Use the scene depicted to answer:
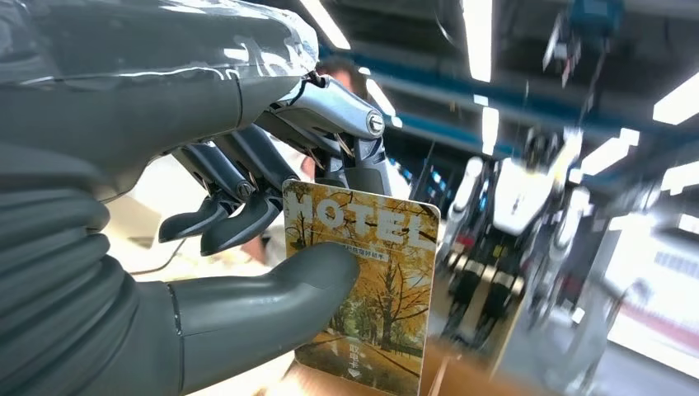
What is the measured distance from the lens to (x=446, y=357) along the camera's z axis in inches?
9.23

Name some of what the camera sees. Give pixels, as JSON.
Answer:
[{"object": "room key card", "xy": [372, 289]}]
